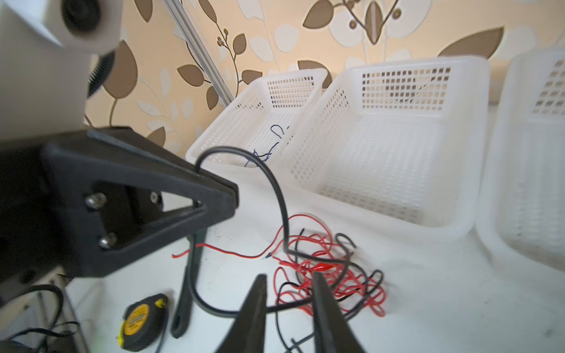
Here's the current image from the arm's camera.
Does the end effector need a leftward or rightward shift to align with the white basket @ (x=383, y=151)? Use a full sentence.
The side of the gripper that the white basket @ (x=383, y=151) is on is the right.
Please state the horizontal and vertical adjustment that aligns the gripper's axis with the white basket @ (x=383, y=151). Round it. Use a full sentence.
In the gripper's own frame, pointing the fingers straight at the white basket @ (x=383, y=151) calls for a shift of 20 centimeters to the right and 6 centimeters down.
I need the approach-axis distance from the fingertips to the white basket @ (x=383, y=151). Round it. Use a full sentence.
The approach-axis offset between the TCP and the white basket @ (x=383, y=151) is 32 centimeters.
